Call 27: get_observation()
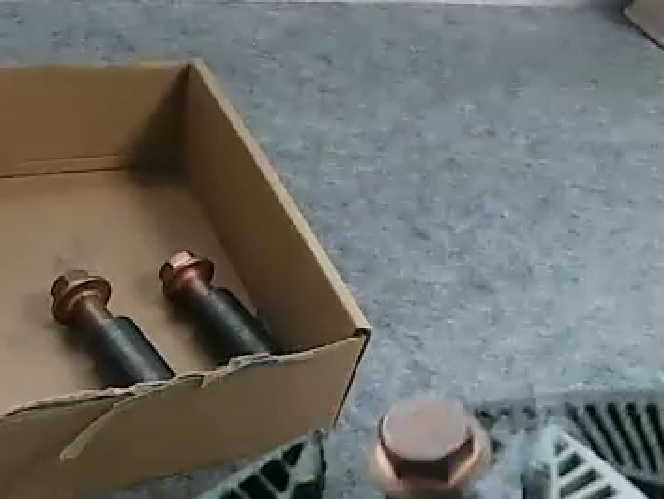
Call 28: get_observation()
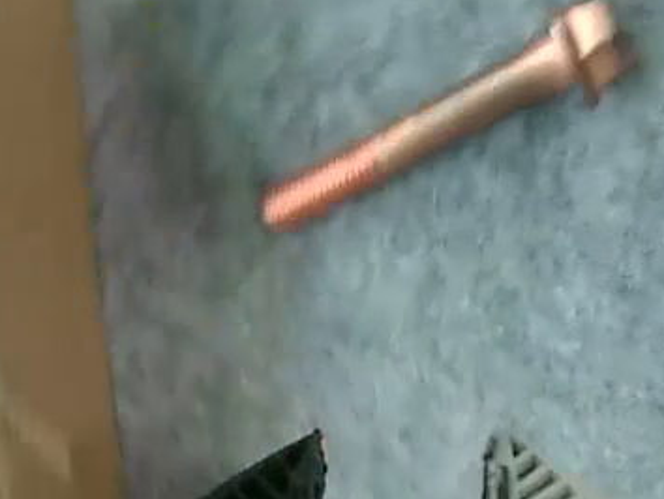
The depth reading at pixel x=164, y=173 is 7.3 inches.
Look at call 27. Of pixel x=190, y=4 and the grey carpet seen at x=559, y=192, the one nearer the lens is the grey carpet seen at x=559, y=192.
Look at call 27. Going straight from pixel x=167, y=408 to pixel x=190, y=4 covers 13.0 inches.
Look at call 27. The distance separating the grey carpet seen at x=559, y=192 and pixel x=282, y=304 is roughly 7.8 inches.
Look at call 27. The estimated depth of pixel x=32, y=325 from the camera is 11.5 inches.
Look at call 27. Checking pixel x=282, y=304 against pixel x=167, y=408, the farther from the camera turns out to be pixel x=282, y=304.
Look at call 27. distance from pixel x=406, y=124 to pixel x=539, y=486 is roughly 14.2 inches
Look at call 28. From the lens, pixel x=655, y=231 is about 6.4 inches away.
